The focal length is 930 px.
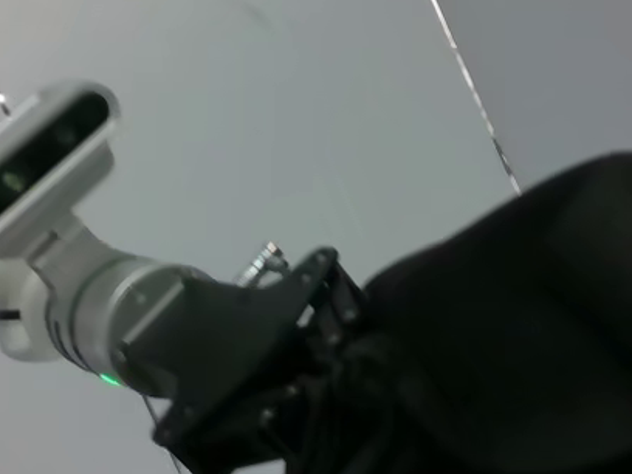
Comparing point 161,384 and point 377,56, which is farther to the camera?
point 377,56

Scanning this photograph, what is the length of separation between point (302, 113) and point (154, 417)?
302 mm

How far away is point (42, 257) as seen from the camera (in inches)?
14.95

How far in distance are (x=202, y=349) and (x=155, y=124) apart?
0.54 m

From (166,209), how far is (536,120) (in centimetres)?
34.1

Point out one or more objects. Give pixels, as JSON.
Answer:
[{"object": "cloth", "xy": [563, 315]}]

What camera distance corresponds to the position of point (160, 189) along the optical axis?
32.33 inches

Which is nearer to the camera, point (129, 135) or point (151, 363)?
point (151, 363)

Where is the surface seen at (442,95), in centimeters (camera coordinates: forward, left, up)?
(90.1, -12.2, 13.7)

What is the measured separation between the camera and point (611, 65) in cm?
73.4

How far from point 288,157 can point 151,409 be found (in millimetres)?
255

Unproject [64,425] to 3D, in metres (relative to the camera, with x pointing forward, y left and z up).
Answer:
(0.795, 0.211, -0.158)

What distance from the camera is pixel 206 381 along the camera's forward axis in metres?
0.29

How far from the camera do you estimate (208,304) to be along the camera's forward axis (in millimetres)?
326

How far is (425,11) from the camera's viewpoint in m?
0.90

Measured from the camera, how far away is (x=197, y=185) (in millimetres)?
831

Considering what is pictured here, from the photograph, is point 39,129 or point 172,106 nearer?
point 39,129

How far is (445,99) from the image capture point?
0.90 metres
